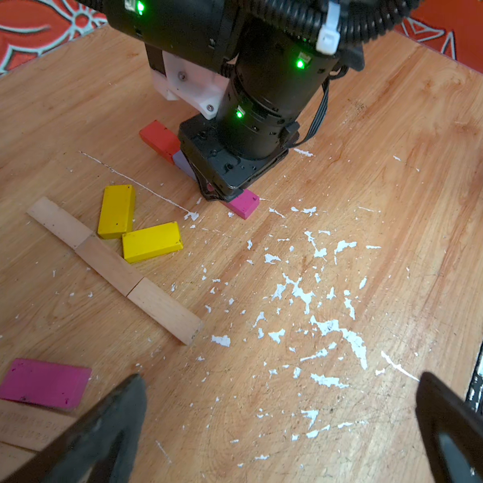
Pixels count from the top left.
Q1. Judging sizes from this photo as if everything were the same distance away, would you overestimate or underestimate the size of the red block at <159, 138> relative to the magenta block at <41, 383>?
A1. Underestimate.

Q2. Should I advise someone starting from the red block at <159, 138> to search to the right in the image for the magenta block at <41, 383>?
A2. No.

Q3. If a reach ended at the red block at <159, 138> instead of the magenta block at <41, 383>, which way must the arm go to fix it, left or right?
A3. Left.

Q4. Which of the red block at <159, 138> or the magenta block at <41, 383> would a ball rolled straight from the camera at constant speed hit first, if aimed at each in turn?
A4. The magenta block.

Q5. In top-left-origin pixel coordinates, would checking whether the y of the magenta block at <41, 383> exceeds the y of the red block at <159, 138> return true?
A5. Yes.

